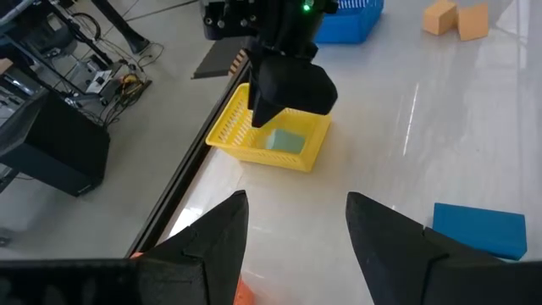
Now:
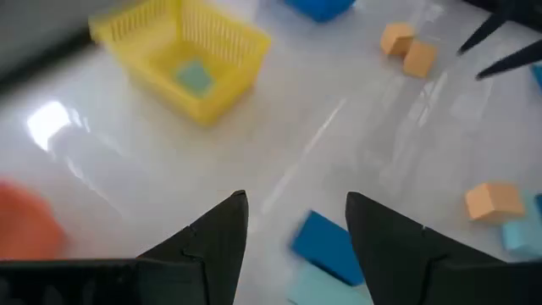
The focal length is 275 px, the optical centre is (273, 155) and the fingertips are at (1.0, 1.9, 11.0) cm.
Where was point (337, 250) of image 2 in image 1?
[485, 230]
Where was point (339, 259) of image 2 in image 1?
[491, 237]
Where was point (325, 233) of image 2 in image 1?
[463, 219]
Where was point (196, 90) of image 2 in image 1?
[293, 148]
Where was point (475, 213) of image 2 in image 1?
out of view
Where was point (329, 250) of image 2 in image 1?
[475, 232]
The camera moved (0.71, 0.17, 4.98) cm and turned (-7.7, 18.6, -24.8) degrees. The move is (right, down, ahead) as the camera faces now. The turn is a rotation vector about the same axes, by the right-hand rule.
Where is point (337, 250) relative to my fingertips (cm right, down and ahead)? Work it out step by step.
Match in image 1: (485, 230)
Lens distortion: small
With the camera's turn undone = (485, 230) rotated by (7.7, -18.6, 24.8) degrees = (333, 234)
Disparity in y = 234 − 250 = -16 px
Pixels from centre = 234 − 155 = 79 px
Depth = (focal length × move down − pixels from centre × move ahead) / disparity = (275 × 0.17 − 79 × 4.98) / (-16) = (46.75 − 393.42) / (-16) = -346.67 / (-16) = 21.7 cm
Right of the camera = (x − centre x) × depth / focal length = (337 − 273) × 21.7 / 275 = 5.1 cm
Down from the camera = (y − centre y) × depth / focal length = (250 − 155) × 21.7 / 275 = 7.5 cm
From the fingertips = (right, down, depth) − fingertips = (5.1, 7.5, 21.7) − (1.0, 1.9, 11.0) = (4.1, 5.6, 10.7) cm
If I closed now, would that point be between the fingertips? no
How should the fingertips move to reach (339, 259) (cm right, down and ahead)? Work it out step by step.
Match in image 1: (491, 237)
Lens distortion: small
With the camera's turn undone = (491, 237) rotated by (7.7, -18.6, 24.8) degrees = (334, 241)
Disparity in y = 241 − 259 = -18 px
Pixels from centre = 241 − 155 = 86 px
Depth = (focal length × move down − pixels from centre × move ahead) / disparity = (275 × 0.17 − 86 × 4.98) / (-18) = (46.75 − 428.28) / (-18) = -381.53 / (-18) = 21.2 cm
Right of the camera = (x − centre x) × depth / focal length = (339 − 273) × 21.2 / 275 = 5.1 cm
Down from the camera = (y − centre y) × depth / focal length = (259 − 155) × 21.2 / 275 = 8.0 cm
From the fingertips = (right, down, depth) − fingertips = (5.1, 8.0, 21.2) − (1.0, 1.9, 11.0) = (4.1, 6.1, 10.2) cm
If I closed now, would that point be between the fingertips? no
